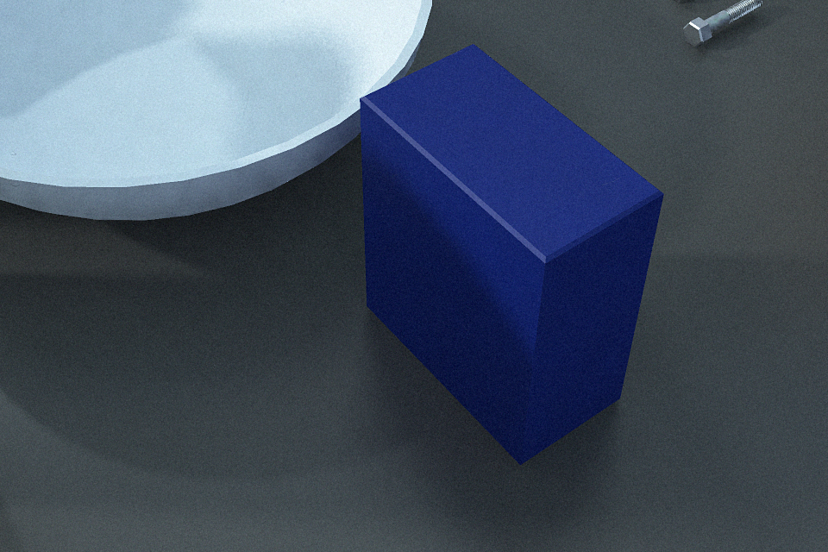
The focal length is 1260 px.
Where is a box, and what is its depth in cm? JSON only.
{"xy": [503, 247], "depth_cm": 25.9}
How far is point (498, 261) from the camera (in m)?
0.264
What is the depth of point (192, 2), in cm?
41.6
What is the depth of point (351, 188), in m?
0.366
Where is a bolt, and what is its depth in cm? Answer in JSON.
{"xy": [715, 22], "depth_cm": 41.0}
